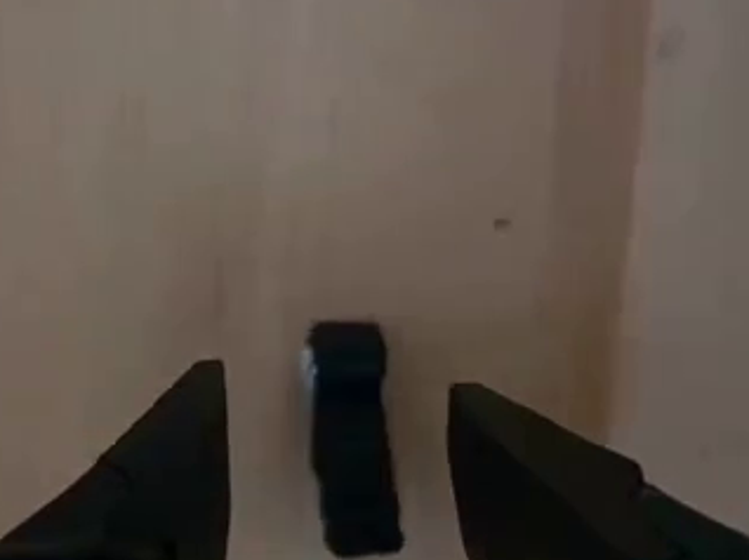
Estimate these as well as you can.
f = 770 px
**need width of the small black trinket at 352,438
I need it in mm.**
13

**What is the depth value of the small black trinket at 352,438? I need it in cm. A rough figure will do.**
12

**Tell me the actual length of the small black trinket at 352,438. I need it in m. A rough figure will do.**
0.04

